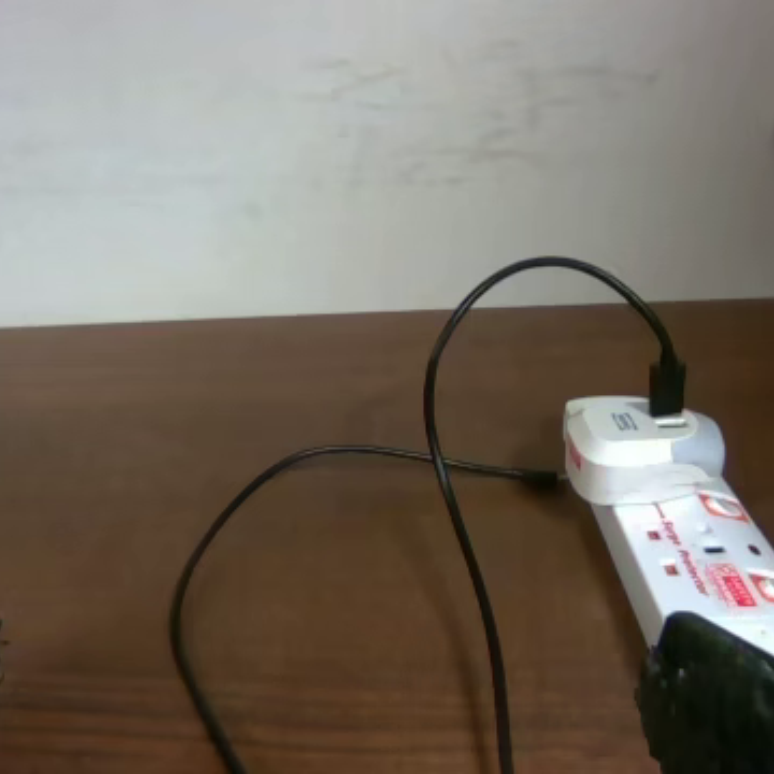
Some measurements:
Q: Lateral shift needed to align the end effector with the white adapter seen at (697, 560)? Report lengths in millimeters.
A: 161 right
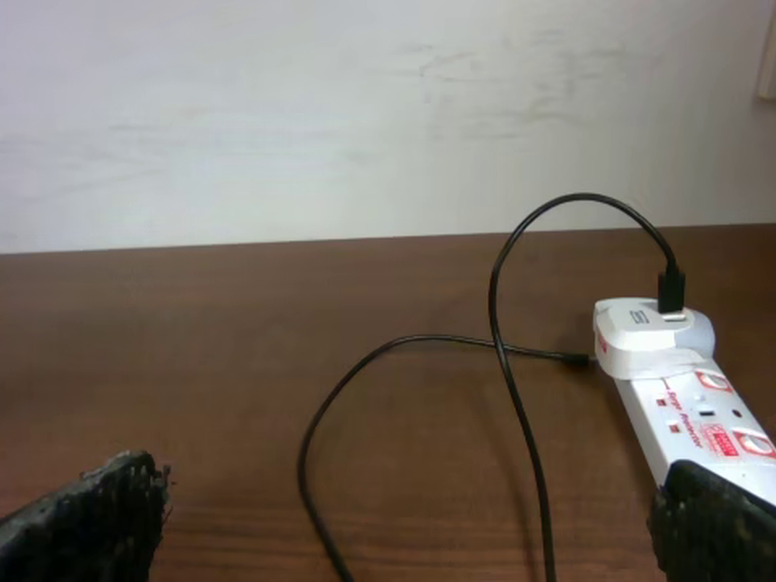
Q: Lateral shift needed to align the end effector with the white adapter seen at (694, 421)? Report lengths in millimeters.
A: 161 right
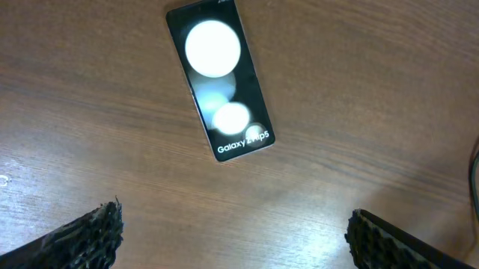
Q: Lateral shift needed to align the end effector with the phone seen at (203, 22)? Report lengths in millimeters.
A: 36 left
